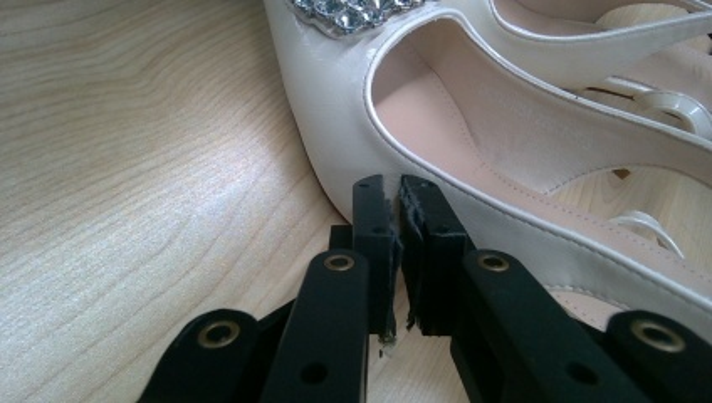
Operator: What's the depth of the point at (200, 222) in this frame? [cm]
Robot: 11.3
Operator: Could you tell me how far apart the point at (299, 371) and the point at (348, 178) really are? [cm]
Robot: 6.2
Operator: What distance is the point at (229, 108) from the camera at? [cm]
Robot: 12.9
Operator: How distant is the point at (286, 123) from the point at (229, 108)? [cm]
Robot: 2.1
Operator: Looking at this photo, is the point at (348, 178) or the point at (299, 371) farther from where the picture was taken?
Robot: point at (348, 178)
